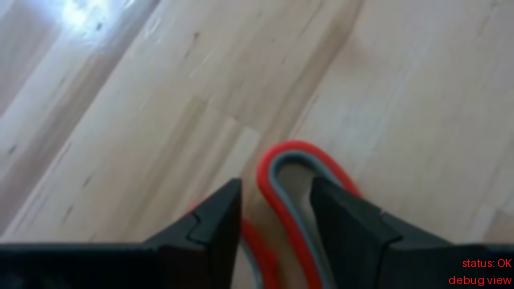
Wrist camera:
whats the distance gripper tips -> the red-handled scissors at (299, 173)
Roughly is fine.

1 cm

